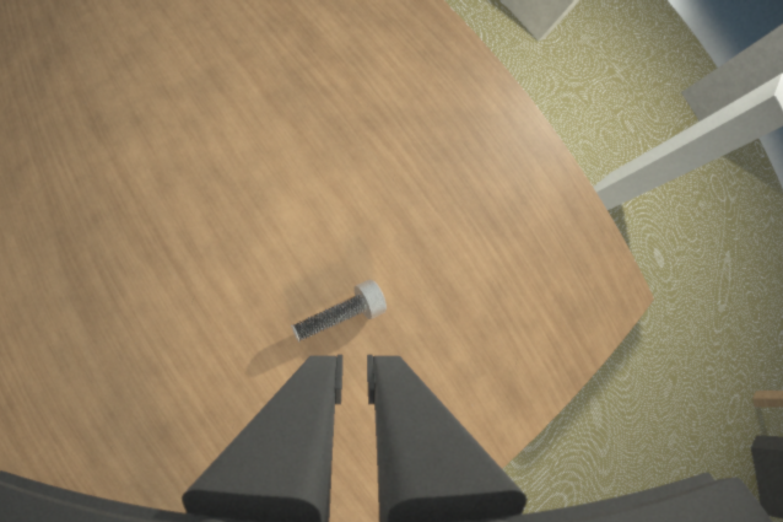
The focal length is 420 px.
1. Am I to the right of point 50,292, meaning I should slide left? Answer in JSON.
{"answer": true}
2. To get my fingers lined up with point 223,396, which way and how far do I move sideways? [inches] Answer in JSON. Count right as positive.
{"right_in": -5.2}
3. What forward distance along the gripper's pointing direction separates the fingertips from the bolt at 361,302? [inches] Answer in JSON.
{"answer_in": 11.7}
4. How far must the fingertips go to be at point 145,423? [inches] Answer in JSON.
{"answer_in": 14.6}
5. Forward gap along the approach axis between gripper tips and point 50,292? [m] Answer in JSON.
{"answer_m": 0.260}
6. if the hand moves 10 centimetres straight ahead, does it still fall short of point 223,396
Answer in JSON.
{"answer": true}
